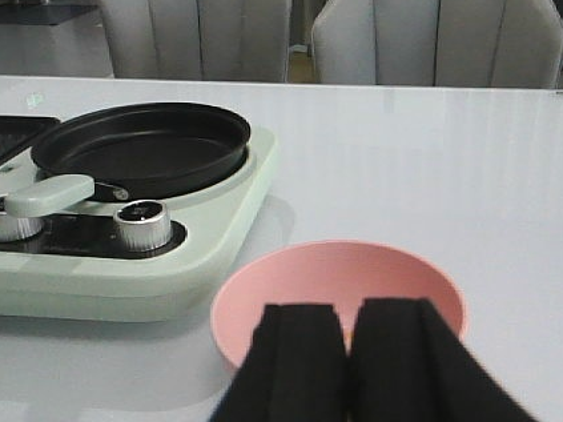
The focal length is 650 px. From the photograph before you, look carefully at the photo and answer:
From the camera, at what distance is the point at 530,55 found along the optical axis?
1.16 metres

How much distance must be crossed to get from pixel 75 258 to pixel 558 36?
3.296ft

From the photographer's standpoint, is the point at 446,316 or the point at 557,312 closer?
the point at 446,316

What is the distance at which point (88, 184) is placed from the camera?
414mm

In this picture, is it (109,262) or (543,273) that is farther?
(543,273)

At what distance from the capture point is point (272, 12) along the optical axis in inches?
66.21

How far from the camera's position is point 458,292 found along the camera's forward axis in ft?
1.13

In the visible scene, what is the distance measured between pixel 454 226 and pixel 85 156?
30.4cm

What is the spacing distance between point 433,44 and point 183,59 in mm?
780

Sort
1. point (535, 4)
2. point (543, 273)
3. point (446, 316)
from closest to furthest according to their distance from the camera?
point (446, 316), point (543, 273), point (535, 4)

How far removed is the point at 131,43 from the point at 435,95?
1099mm

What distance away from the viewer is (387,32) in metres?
1.30

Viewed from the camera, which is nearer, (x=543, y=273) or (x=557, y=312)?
(x=557, y=312)

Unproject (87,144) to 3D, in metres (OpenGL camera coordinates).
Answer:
(-0.160, 0.056, -0.557)

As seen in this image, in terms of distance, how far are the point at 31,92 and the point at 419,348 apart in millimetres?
907

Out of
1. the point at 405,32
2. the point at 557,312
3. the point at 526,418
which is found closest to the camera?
the point at 526,418

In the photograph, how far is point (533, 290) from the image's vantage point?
0.44 metres

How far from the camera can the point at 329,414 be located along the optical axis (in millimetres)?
87

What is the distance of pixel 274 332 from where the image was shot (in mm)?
108

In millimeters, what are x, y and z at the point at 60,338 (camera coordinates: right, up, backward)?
(-137, -79, -428)

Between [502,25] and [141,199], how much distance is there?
98.1cm

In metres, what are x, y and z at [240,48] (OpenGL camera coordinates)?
(-0.113, 0.445, -1.789)

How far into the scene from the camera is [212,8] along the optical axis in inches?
69.89
